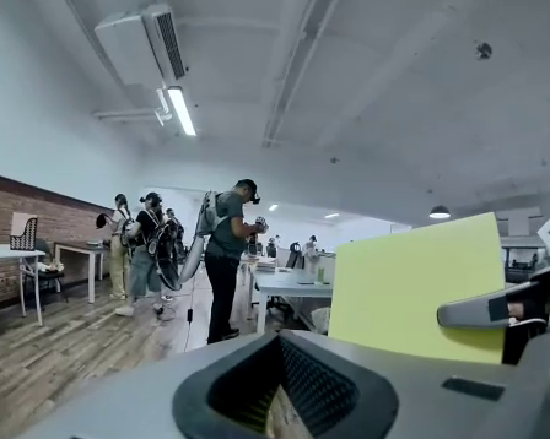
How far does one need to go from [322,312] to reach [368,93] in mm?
3117

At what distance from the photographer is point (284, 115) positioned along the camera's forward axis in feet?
10.35

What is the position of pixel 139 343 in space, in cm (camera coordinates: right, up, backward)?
(-126.2, -112.2, -125.4)

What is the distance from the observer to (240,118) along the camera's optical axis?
10.945 ft

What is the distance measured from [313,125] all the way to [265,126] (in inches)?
37.23

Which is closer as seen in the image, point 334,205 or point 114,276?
point 114,276

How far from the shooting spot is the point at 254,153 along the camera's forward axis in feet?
13.58

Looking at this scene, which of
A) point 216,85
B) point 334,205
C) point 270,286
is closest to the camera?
point 270,286

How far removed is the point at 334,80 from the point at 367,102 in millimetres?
707

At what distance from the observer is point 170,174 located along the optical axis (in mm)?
3919

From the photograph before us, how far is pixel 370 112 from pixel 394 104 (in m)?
0.43

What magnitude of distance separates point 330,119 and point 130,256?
410.5cm

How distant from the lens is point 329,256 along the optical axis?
76.70 inches

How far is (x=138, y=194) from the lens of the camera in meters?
3.77

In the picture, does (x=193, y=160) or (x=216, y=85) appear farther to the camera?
(x=193, y=160)

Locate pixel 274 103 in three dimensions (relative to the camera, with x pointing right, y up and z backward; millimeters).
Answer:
(-11, 1971, -2900)

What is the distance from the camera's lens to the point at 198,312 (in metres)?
2.28

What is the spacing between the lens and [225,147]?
13.312 ft

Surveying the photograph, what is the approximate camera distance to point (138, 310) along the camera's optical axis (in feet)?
6.21

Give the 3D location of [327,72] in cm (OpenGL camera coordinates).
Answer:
(72.2, 208.5, -222.6)

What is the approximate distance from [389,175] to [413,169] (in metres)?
0.64

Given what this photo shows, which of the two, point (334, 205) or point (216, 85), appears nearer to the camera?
point (216, 85)

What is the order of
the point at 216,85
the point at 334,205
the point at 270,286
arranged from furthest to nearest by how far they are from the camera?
the point at 334,205 > the point at 216,85 > the point at 270,286
